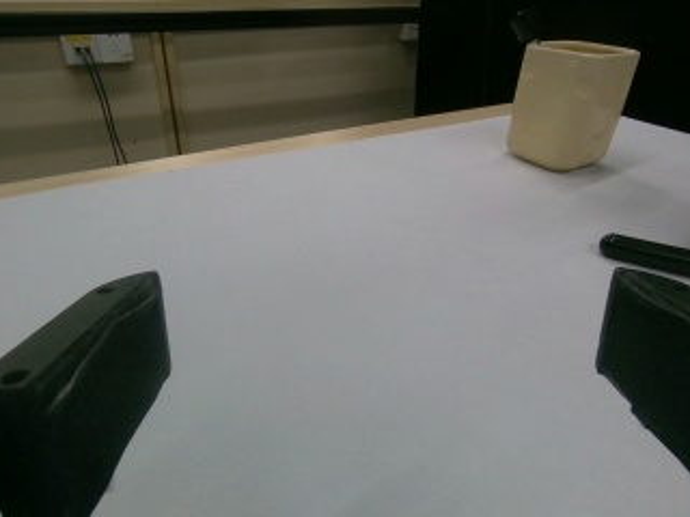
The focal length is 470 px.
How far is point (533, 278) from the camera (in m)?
0.299
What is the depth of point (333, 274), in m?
0.297
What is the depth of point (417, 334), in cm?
25.1
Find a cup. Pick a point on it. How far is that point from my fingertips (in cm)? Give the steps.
Where the fingertips would meet: at (376, 289), depth ≈ 11.4 cm
Cup: at (576, 72), depth ≈ 40.6 cm
Ahead = object depth - fingertip depth = 40.6 - 11.4 = 29.2 cm
Right of the fingertips ≈ 20.0 cm
Down from the fingertips ≈ -17.1 cm
Straight-line distance = √(ahead² + right² + down²) = √(29.2² + 20.0² + (-17.1)²) = 39.3 cm
